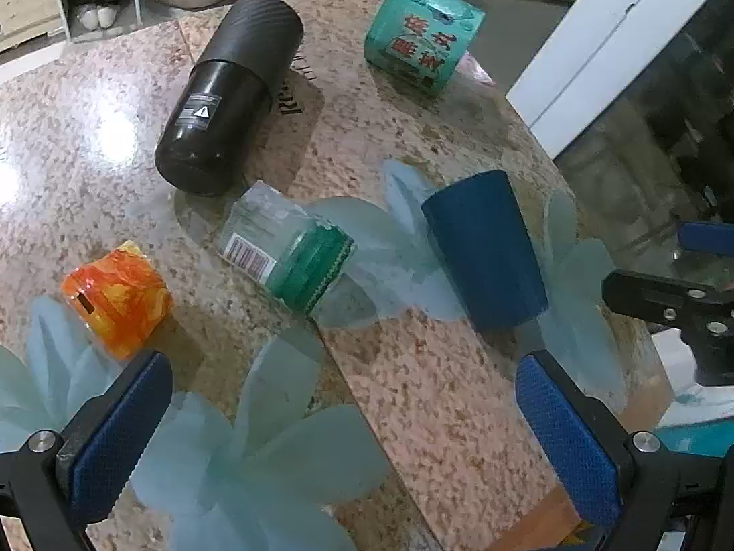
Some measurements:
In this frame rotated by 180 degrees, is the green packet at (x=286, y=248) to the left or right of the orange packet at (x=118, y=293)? left
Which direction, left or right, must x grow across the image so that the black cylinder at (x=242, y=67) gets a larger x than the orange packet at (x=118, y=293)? right
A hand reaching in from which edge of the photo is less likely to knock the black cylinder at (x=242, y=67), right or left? right
